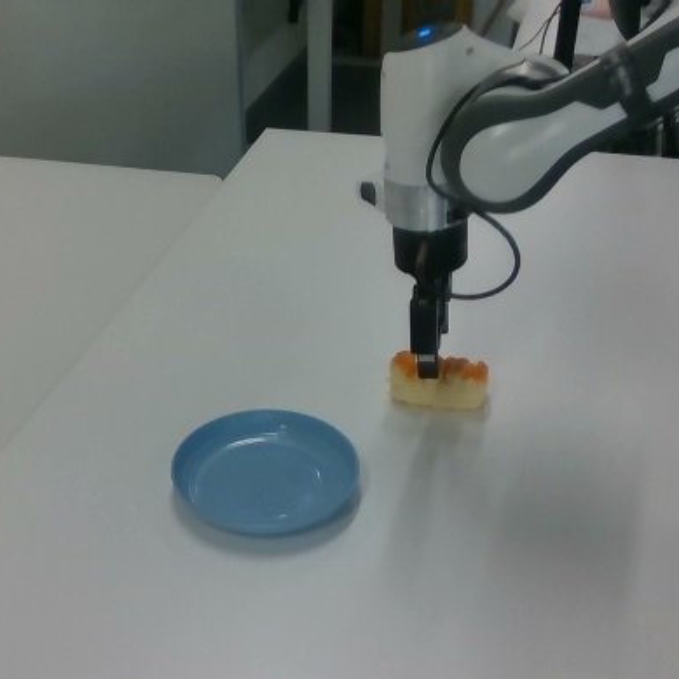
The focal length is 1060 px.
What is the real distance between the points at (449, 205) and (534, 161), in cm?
15.2
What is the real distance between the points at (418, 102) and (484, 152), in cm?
11.4
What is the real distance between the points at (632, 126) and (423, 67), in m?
0.196
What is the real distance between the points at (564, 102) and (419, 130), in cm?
15.8
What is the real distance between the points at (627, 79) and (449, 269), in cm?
28.0
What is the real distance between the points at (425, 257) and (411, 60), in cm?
19.8
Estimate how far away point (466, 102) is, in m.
0.981
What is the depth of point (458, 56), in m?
0.957
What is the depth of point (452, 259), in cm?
107.2
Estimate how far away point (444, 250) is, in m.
1.063
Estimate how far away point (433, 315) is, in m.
1.069
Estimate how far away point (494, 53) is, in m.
0.961
